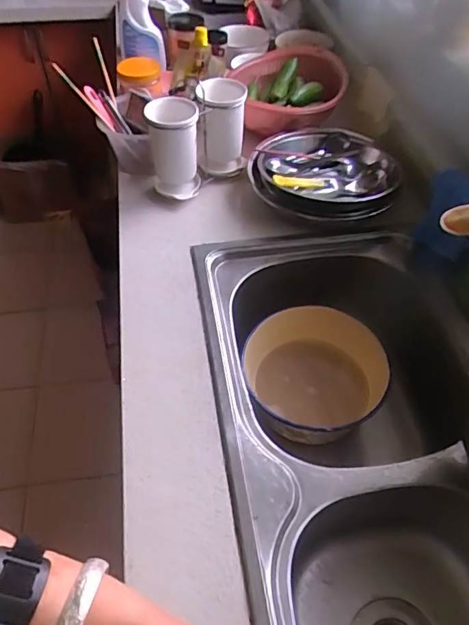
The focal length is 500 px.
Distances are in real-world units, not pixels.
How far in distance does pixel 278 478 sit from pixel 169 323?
27.3 centimetres

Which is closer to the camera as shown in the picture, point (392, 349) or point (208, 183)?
point (392, 349)

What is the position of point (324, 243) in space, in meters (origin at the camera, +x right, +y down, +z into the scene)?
(0.148, -0.113, 0.825)

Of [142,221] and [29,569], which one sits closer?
[29,569]

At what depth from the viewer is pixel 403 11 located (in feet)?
3.53

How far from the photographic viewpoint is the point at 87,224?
1.59 metres

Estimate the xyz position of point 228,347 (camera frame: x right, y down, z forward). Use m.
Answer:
(-0.008, 0.049, 0.700)

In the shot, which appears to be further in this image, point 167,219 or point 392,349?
point 167,219

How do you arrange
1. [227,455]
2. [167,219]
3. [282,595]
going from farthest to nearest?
[167,219]
[227,455]
[282,595]

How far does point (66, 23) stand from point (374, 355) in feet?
4.92

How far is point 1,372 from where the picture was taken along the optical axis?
1531 millimetres

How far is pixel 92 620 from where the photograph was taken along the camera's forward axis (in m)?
0.31

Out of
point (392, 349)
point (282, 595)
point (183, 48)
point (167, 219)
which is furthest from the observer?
point (183, 48)

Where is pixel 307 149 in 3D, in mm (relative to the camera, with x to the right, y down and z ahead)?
(140, -310, 951)

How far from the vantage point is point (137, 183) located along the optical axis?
946 mm

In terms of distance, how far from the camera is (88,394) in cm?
147.2

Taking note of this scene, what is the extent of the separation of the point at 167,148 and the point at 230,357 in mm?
440

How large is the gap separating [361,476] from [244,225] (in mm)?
451

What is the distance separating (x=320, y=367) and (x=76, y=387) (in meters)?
0.92

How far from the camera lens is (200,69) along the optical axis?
1.04 meters

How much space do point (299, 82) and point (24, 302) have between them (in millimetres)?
1161

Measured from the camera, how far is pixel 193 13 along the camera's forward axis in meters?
1.23

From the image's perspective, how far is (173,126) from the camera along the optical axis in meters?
0.78
